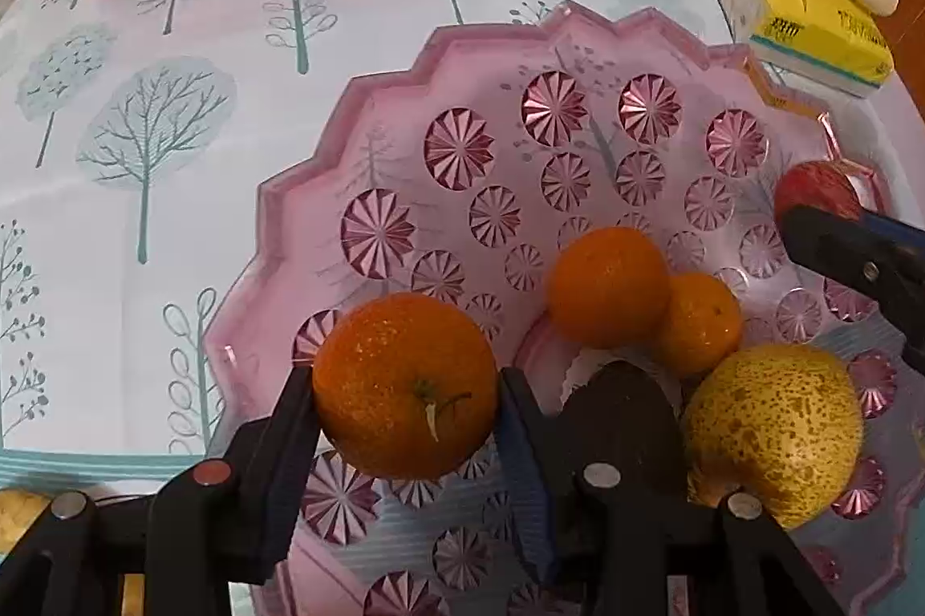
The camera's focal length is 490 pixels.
1. Of the large orange near (407, 385) and the yellow speckled pear near (776, 431), how many sit further left in the photo than the yellow speckled pear near (776, 431): one or none?
One.
2. Explaining to a person looking back at the camera: is the yellow speckled pear near (776, 431) on their left or right relative to the large orange near (407, 385)?
Left.
